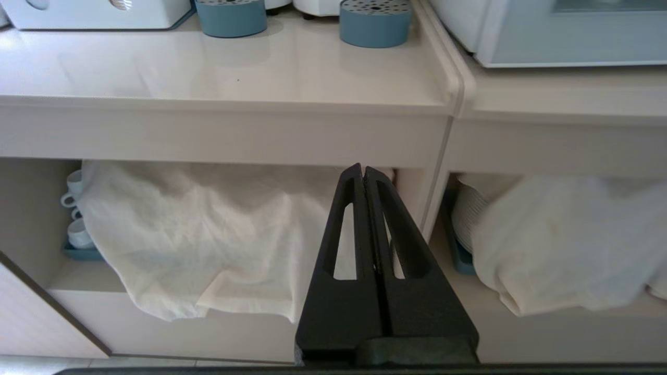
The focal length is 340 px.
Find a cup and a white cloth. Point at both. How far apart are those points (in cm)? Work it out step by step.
Cup: at (79, 238), depth ≈ 79.3 cm
White cloth: at (207, 229), depth ≈ 72.5 cm
Offset across the image ≈ 32.8 cm
Depth offset = 79.3 - 72.5 = 6.8 cm
Distance = √(offset across the image² + depth offset²) = √(32.8² + 6.8²) = 33.5 cm
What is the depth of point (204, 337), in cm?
89.9
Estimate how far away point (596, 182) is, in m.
0.62
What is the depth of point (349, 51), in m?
0.53
